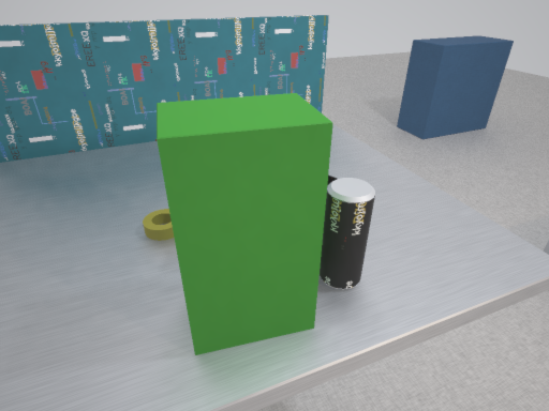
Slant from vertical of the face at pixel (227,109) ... 90°
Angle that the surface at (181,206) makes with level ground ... 90°
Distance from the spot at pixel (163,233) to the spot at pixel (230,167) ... 29.7 cm
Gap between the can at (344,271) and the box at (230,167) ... 3.5 cm
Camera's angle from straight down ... 58°
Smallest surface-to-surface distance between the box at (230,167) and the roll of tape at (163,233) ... 12.4 cm
